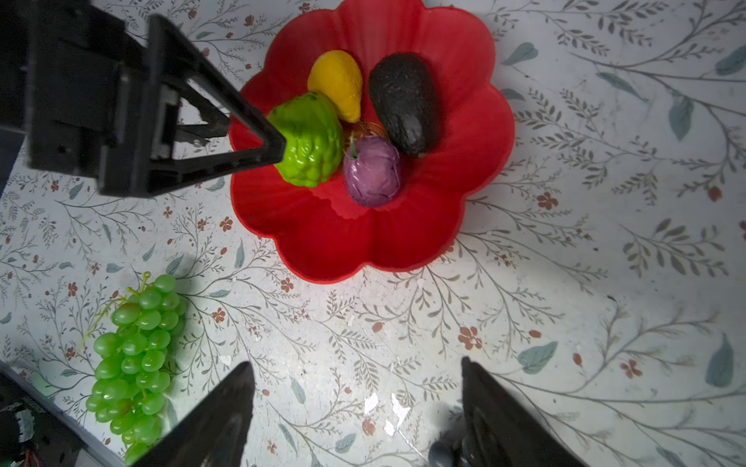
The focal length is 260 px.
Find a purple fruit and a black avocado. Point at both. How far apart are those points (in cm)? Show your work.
Purple fruit: at (371, 169), depth ≈ 21.4 cm
Black avocado: at (400, 80), depth ≈ 21.5 cm
Difference across the image ≈ 7.3 cm
Depth difference = 21.5 - 21.4 = 0.1 cm
Distance = sqrt(difference across the image^2 + depth difference^2) = sqrt(7.3^2 + 0.1^2) = 7.3 cm
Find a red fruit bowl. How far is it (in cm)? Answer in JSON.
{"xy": [332, 237], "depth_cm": 25.0}
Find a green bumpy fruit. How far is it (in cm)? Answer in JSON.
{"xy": [304, 119], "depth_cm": 21.9}
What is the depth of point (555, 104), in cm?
23.1
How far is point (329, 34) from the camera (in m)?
0.262
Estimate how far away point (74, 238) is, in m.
0.371
